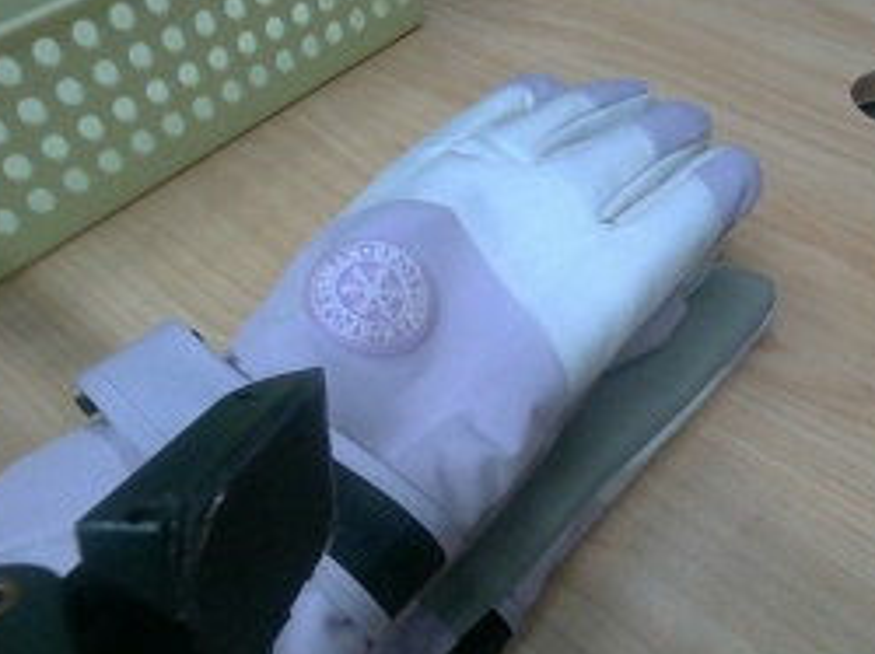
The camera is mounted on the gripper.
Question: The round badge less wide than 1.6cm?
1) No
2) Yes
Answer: 1) No

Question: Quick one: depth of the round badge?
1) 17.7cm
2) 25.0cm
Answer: 1) 17.7cm

